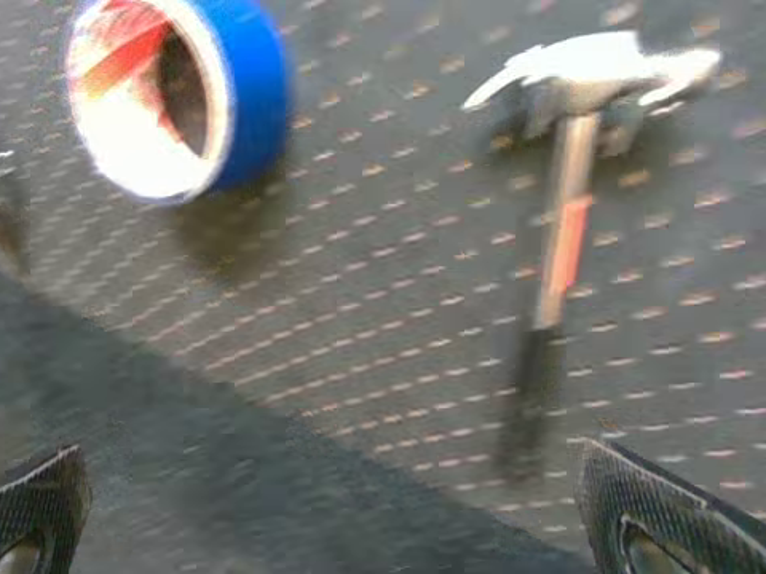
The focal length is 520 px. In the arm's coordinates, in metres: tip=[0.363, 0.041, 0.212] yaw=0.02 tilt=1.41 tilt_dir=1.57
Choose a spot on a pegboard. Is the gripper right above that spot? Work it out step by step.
Pegboard: at (331, 287)
Where the gripper would land: below the picture
Error right in the picture ≈ 0.003 m
Error up in the picture ≈ 0.160 m
Picture right, in the arm's axes = (cos(yaw), sin(yaw)) = (cos(0.02), sin(0.02)) = (1.000, 0.020)
Picture up, in the arm's axes = (-sin(yaw), cos(yaw)) = (-0.020, 1.000)
Move = error right × picture right + error up × picture up = 0.003 × (1.000, 0.020) + 0.160 × (-0.020, 1.000) = (0.000, 0.160) m
Target = tip + move = (0.363, 0.041) + (0.000, 0.160) = (0.363, 0.201) m
Distance to move = √(0.000² + 0.160²) = 0.160 m
Lined up (within 0.02 m)? 0.160 ≥ 0.02, so no
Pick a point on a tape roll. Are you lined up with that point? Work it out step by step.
Tape roll: at (179, 85)
Where the gripper would land: below the picture
Error right in the picture ≈ -0.084 m
Error up in the picture ≈ 0.215 m
Picture right, in the arm's axes = (cos(yaw), sin(yaw)) = (cos(0.02), sin(0.02)) = (1.000, 0.020)
Picture up, in the arm's axes = (-sin(yaw), cos(yaw)) = (-0.020, 1.000)
Move = error right × picture right + error up × picture up = -0.084 × (1.000, 0.020) + 0.215 × (-0.020, 1.000) = (-0.088, 0.213) m
Target = tip + move = (0.363, 0.041) + (-0.088, 0.213) = (0.275, 0.254) m
Distance to move = √((-0.088)² + 0.213²) = 0.230 m
Lined up (within 0.02 m)? 0.230 ≥ 0.02, so no
